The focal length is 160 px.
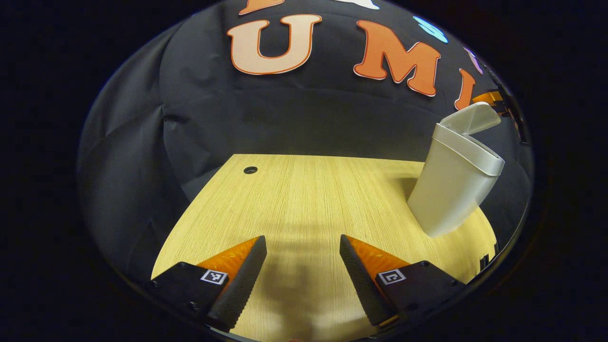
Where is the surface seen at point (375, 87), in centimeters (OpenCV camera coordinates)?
(22.9, -31.6, 36.8)

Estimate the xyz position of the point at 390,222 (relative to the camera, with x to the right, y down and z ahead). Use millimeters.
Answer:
(196, 122, 289)

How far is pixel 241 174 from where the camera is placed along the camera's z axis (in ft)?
1.46

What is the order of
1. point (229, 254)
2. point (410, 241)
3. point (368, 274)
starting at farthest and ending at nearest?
point (410, 241) > point (229, 254) > point (368, 274)

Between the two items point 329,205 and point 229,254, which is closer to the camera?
point 229,254

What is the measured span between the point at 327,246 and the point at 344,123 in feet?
1.37

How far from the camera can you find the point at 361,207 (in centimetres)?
33.4

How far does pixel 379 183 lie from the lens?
0.41 metres

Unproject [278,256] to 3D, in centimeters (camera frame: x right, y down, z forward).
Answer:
(-4.5, 16.2, 22.6)

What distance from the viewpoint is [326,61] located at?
0.33m

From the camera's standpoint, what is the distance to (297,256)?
229mm

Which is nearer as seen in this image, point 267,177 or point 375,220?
point 375,220

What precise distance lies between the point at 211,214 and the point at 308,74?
0.50 metres

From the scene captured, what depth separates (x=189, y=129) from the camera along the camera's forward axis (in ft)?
1.44

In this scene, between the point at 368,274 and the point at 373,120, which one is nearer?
the point at 368,274

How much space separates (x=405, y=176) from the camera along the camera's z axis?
1.472 ft

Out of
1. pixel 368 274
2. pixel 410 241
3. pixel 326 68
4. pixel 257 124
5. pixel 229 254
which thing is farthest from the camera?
pixel 257 124

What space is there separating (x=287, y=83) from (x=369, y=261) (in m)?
0.49

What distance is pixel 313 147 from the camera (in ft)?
1.75

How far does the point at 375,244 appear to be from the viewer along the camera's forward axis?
0.24 m

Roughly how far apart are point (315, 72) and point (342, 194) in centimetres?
40.8

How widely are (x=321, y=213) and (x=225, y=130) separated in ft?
1.50

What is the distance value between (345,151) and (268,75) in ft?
1.30
